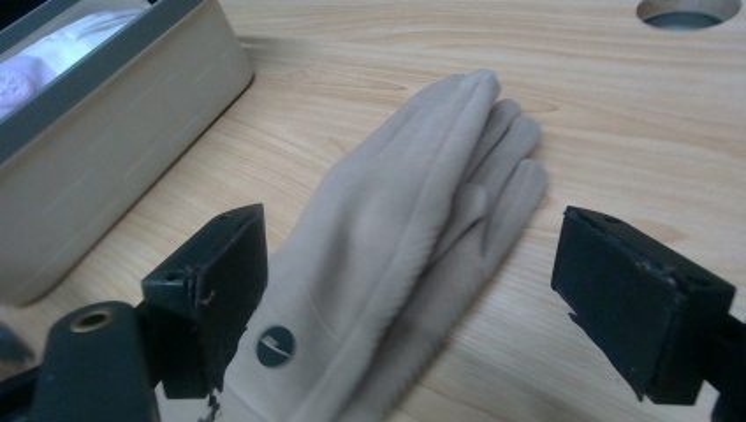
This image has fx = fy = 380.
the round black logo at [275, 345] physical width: 15 millimeters
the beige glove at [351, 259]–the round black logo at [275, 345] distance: 45 millimeters
